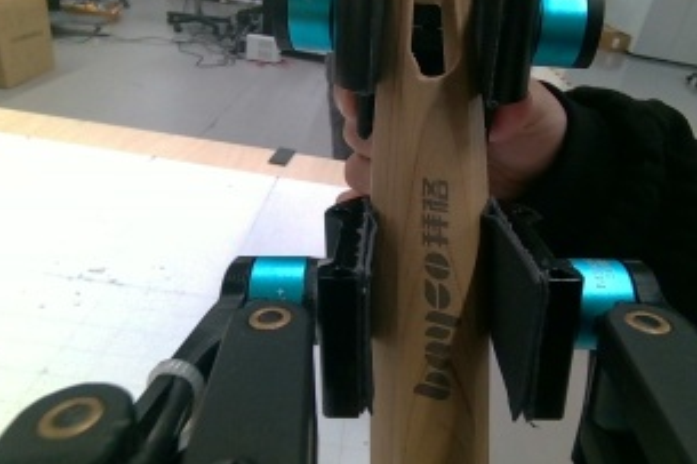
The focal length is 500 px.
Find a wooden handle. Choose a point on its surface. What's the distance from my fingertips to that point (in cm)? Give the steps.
Where the fingertips would meet: pixel (421, 249), depth ≈ 11.4 cm
Wooden handle: pixel (428, 131), depth ≈ 8.4 cm
Forward = object depth - fingertip depth = 8.4 - 11.4 = -3.0 cm
Right of the fingertips ≈ -0.1 cm
Down from the fingertips ≈ -2.2 cm
Straight-line distance = √(forward² + right² + down²) = √((-3.0)² + (-0.1)² + (-2.2)²) = 3.7 cm
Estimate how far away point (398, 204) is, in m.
0.09
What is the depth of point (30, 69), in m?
2.36
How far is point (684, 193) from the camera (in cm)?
26.6
